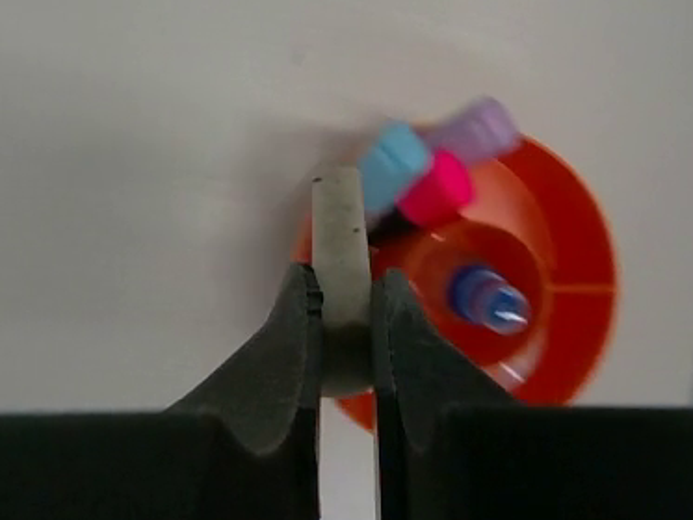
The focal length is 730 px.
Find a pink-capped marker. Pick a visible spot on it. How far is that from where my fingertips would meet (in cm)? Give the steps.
Where the fingertips would meet: pixel (348, 281), depth ~ 14.9 cm
Pink-capped marker: pixel (437, 197), depth ~ 29.9 cm
Forward = object depth - fingertip depth = 29.9 - 14.9 = 15.0 cm
Right of the fingertips ~ 3.4 cm
Down from the fingertips ~ -1.1 cm
Distance = sqrt(forward**2 + right**2 + down**2) = sqrt(15.0**2 + 3.4**2 + (-1.1)**2) = 15.4 cm
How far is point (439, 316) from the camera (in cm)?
30.7
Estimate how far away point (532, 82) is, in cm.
42.9
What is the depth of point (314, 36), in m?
0.412
